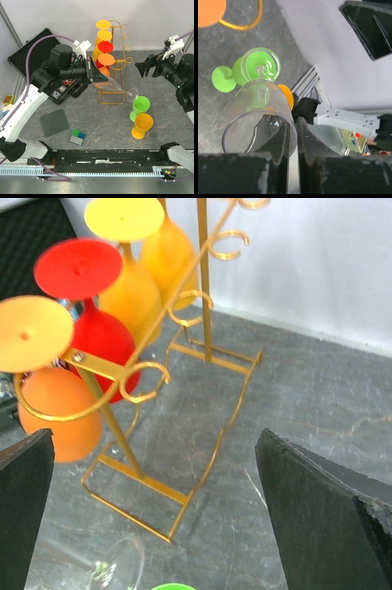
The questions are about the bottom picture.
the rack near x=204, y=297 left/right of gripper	right
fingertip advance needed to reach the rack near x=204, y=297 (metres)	0.319
